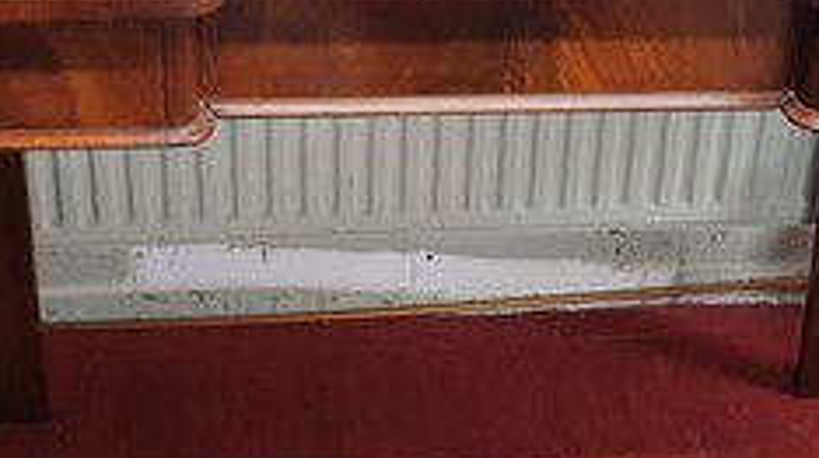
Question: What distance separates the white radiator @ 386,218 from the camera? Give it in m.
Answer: Close to 2.51 m.

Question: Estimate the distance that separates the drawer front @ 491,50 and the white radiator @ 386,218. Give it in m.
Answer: Best guess: 0.81 m.

